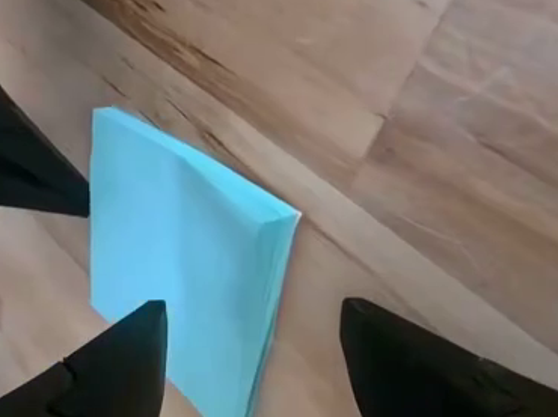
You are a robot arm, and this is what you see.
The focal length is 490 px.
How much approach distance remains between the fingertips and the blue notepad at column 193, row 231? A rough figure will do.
Around 3 cm to go.
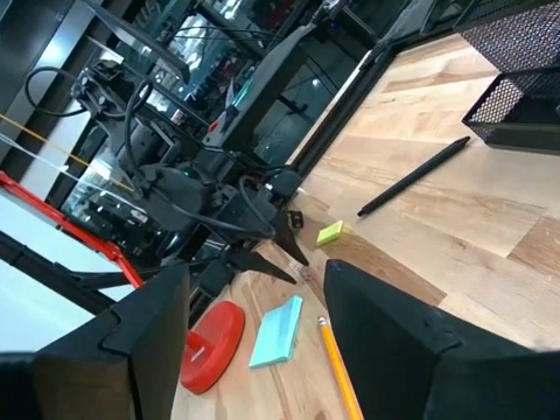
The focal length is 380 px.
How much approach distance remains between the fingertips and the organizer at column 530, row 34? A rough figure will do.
Around 21 cm to go.
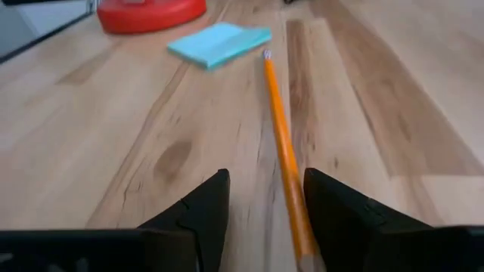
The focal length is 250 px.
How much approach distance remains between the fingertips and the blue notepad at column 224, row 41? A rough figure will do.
Around 17 cm to go.
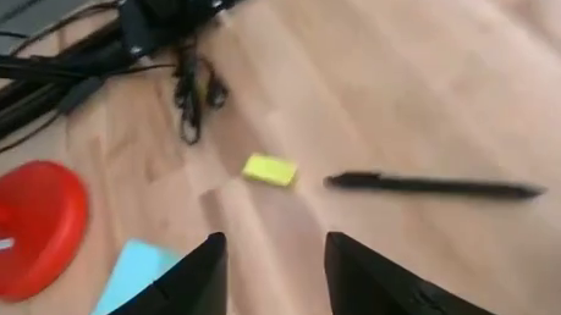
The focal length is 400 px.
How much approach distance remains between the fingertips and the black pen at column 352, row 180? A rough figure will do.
Around 20 cm to go.
